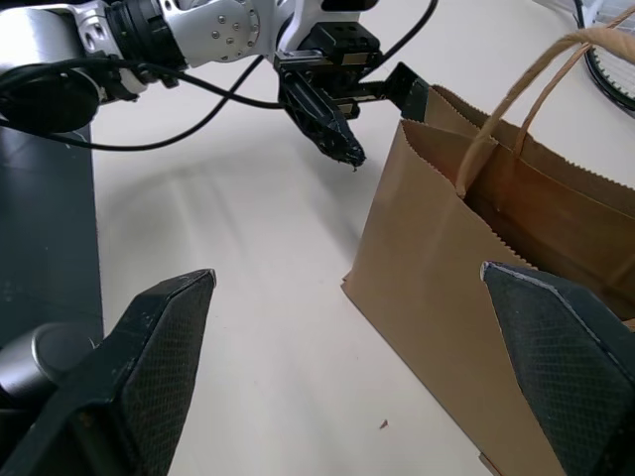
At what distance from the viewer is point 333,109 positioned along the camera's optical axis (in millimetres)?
227

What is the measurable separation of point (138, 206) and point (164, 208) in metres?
0.023

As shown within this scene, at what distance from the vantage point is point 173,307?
74mm

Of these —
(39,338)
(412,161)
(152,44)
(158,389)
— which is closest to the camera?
(158,389)

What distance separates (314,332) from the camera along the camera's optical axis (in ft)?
0.933

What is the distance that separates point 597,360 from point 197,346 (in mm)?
77

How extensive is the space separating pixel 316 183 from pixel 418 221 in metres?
0.171

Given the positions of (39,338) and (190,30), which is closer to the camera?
(190,30)

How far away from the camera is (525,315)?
8.3 centimetres

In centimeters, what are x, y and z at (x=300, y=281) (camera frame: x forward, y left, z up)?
(30.9, 1.0, -3.4)

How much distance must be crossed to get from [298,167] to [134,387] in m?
0.327

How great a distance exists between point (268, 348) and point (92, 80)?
0.720 ft

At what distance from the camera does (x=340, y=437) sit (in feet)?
0.796

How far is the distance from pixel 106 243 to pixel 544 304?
332 millimetres

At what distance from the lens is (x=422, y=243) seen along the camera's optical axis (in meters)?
0.210

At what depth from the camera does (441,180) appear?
0.600ft

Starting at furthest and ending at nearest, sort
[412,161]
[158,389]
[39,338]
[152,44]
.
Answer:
1. [39,338]
2. [152,44]
3. [412,161]
4. [158,389]

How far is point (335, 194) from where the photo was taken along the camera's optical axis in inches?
14.02

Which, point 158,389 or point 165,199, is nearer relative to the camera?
point 158,389

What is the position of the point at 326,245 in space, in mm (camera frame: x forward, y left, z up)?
(327, -12, -6)

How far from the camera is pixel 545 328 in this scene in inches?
2.98

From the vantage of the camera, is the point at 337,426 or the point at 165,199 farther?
the point at 165,199

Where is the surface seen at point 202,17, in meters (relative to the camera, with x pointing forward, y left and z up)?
(0.264, 0.075, 0.150)
